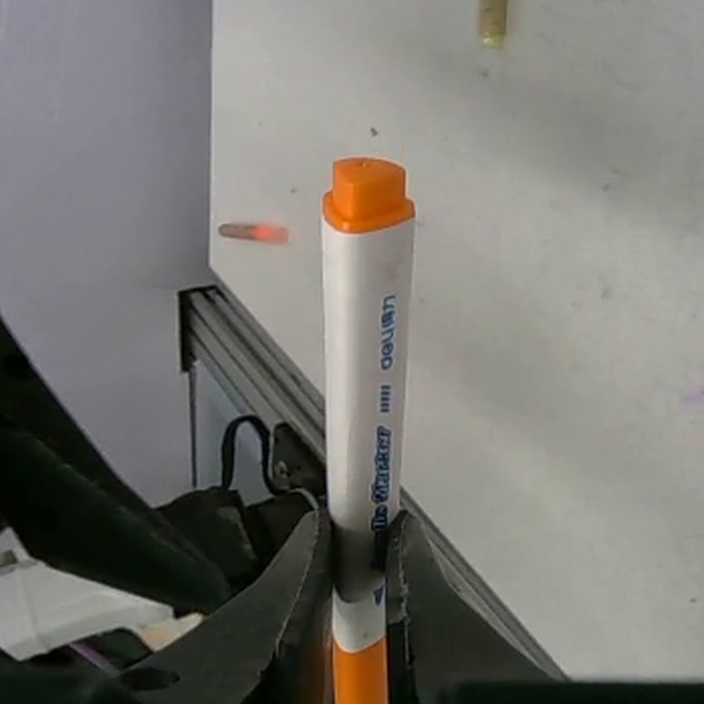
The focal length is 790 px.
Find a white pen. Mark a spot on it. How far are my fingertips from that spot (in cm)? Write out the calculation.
Where the fingertips would meet: pixel (366, 527), depth ≈ 14.9 cm
White pen: pixel (366, 206), depth ≈ 10.1 cm
Ahead = object depth - fingertip depth = 10.1 - 14.9 = -4.8 cm
Right of the fingertips ≈ 0.2 cm
Down from the fingertips ≈ -4.6 cm
Total distance = sqrt(ahead^2 + right^2 + down^2) = sqrt((-4.8)^2 + 0.2^2 + (-4.6)^2) = 6.7 cm
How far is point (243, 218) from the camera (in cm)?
66.4
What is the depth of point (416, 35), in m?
0.416
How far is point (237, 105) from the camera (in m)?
0.626
